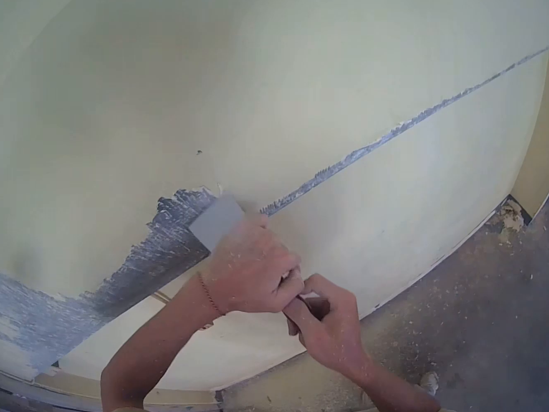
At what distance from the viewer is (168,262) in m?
0.32

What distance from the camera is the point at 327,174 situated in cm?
32.4

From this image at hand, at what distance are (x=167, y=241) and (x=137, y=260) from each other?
5.4cm

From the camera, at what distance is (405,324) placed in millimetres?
1167

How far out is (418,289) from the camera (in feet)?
4.04

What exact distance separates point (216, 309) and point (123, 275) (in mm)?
164

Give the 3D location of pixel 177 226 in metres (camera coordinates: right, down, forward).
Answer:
(-0.115, 0.023, 0.287)

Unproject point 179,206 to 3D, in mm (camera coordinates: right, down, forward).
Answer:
(-105, 0, 270)

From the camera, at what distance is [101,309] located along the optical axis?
1.070 feet

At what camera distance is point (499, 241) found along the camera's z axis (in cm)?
109.6

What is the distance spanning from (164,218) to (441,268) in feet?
4.86

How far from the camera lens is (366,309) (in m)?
1.14

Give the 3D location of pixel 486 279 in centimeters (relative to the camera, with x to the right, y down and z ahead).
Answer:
(118.8, 39.7, 102.0)

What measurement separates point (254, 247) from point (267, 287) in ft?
0.14

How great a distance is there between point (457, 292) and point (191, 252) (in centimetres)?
144.8

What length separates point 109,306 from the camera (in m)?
0.33

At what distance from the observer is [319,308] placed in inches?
10.74
